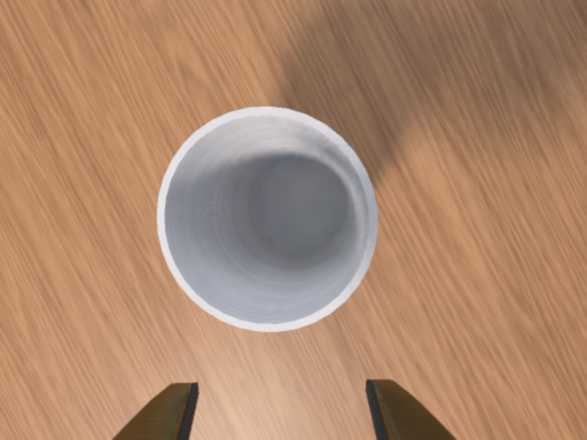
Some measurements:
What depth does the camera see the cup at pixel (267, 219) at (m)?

Maybe 0.260 metres.

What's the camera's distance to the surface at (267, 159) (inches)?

That's 9.3 inches.

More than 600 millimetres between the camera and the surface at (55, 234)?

no

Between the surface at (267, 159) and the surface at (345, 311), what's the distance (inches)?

Somewhere around 3.8 inches.

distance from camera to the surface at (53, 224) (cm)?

I'd estimate 28.9 centimetres.

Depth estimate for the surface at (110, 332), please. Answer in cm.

28.9 centimetres from the camera.

